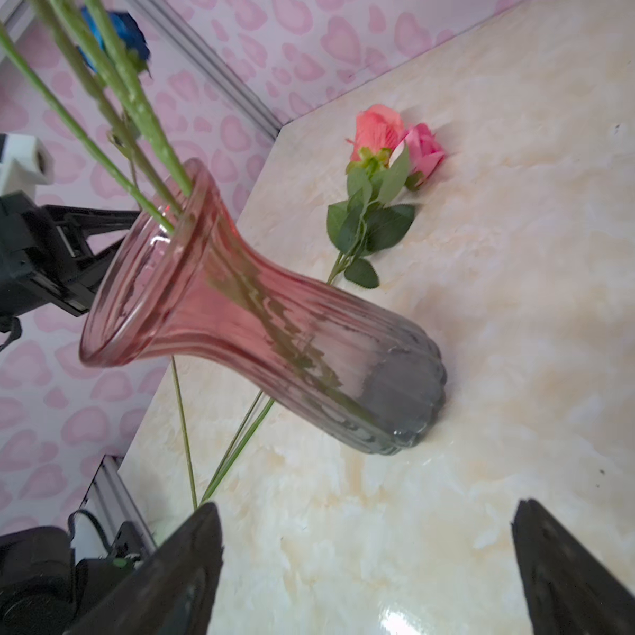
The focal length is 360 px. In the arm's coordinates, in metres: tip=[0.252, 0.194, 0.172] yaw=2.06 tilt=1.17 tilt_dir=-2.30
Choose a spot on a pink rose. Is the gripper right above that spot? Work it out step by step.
Pink rose: at (419, 142)
Going straight down, the gripper lands at: (544, 542)
Gap right in the picture ≈ -0.020 m
Gap up in the picture ≈ 0.329 m
Picture right, in the arm's axes = (cos(yaw), sin(yaw)) = (cos(2.06), sin(2.06)) = (-0.470, 0.883)
Picture up, in the arm's axes = (-sin(yaw), cos(yaw)) = (-0.883, -0.470)
Move = gap right × picture right + gap up × picture up = -0.020 × (-0.470, 0.883) + 0.329 × (-0.883, -0.470) = (-0.281, -0.172) m
Target = tip + move = (0.252, 0.194) + (-0.281, -0.172) = (-0.029, 0.022) m
Length of the move = √((-0.281)² + (-0.172)²) = 0.329 m
Lined up (within 0.02 m)? 0.329 ≥ 0.02, so no
